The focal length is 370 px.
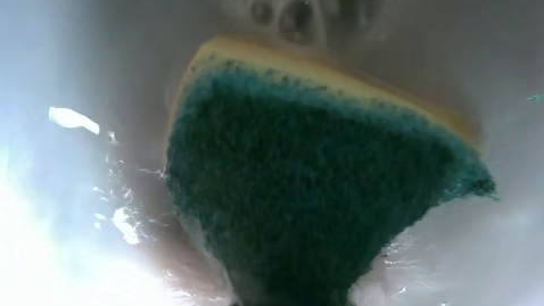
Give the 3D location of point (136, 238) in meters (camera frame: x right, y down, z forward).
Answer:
(-0.034, 0.022, 0.094)

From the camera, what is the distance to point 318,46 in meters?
0.076

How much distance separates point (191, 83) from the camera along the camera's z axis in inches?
3.04

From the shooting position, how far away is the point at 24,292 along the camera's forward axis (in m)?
0.102

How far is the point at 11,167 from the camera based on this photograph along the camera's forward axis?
0.284 ft

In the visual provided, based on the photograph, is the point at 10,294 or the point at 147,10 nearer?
the point at 147,10

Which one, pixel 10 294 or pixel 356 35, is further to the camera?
pixel 10 294

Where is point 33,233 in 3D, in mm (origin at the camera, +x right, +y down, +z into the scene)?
(-59, 20, 94)

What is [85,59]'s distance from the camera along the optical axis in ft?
0.251

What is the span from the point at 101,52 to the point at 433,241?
8.9cm

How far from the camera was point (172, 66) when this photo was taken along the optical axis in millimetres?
77

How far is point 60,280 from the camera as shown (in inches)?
3.93

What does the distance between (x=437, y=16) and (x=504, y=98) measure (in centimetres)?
2.4

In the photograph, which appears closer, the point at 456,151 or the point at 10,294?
the point at 456,151

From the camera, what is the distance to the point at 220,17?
0.245ft

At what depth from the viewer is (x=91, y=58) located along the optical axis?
7.7 centimetres

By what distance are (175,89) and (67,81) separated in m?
0.022

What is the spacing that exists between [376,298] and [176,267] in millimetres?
56

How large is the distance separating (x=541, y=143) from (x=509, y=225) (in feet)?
0.076

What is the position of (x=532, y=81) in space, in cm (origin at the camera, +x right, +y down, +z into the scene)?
(5.6, -1.6, 7.6)

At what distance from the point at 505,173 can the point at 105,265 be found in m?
0.103
